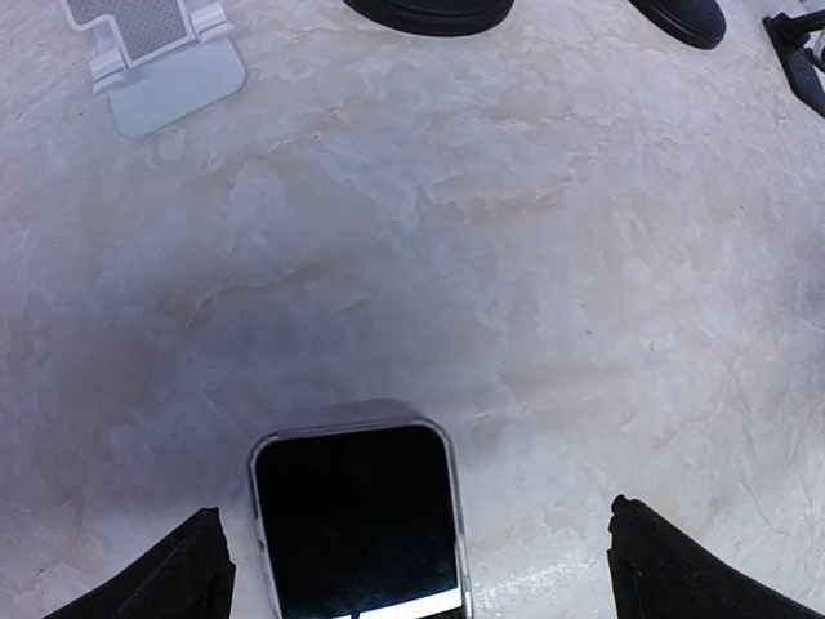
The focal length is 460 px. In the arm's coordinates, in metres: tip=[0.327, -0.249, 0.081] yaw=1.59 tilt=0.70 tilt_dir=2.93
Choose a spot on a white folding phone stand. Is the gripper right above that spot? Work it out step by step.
White folding phone stand: pixel (168, 61)
Spot straight below the gripper: (385, 489)
Gap right in the picture: about -0.109 m
Gap up in the picture: about 0.194 m
Picture right, in the arm's axes = (cos(yaw), sin(yaw)) = (cos(1.59), sin(1.59)) = (-0.019, 1.000)
Picture up, in the arm's axes = (-sin(yaw), cos(yaw)) = (-1.000, -0.019)
Move = gap right * picture right + gap up * picture up = -0.109 * (-0.019, 1.000) + 0.194 * (-1.000, -0.019) = (-0.192, -0.113) m
Goal = tip + move = (0.327, -0.249) + (-0.192, -0.113) = (0.135, -0.362) m
Length of the move = sqrt((-0.192)^2 + (-0.113)^2) = 0.223 m
Lined up (within 0.02 m)? 0.223 >= 0.02, so no
